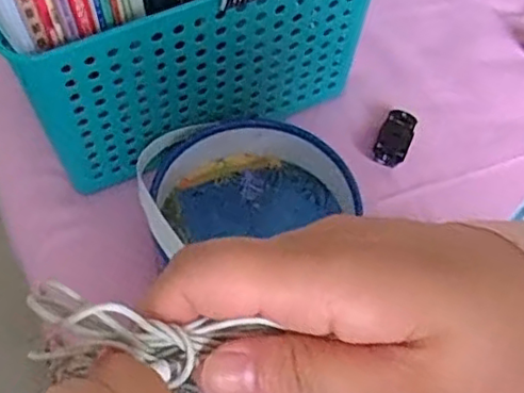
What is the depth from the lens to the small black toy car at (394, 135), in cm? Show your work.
Edge pixels: (405, 111), (382, 165)
True size across the line of sight ≈ 5.9 cm
Apparent size = √((405 - 382)² + (165 - 111)²) = 59 px
Focal length ≈ 690 px
Depth = focal length × true size / apparent size = 690 × 5.9 / 59 = 69.0 cm
